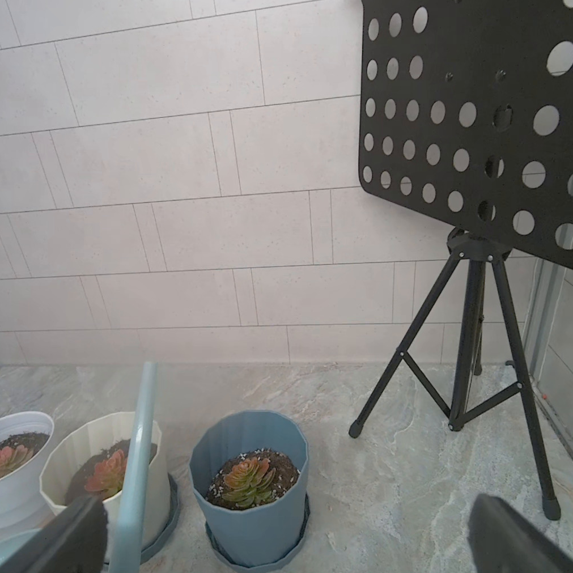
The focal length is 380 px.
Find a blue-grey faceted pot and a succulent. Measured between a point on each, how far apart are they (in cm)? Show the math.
Blue-grey faceted pot: at (258, 534), depth ≈ 40.3 cm
Succulent: at (250, 477), depth ≈ 45.5 cm
Gap across the image ≈ 3.5 cm
Depth gap = 45.5 - 40.3 = 5.2 cm
Total distance = √(gap across the image² + depth gap²) = √(3.5² + 5.2²) = 6.3 cm
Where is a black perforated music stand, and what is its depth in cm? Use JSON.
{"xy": [552, 156], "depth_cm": 33.5}
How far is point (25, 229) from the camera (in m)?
0.745
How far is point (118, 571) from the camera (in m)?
0.083
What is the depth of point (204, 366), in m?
0.813
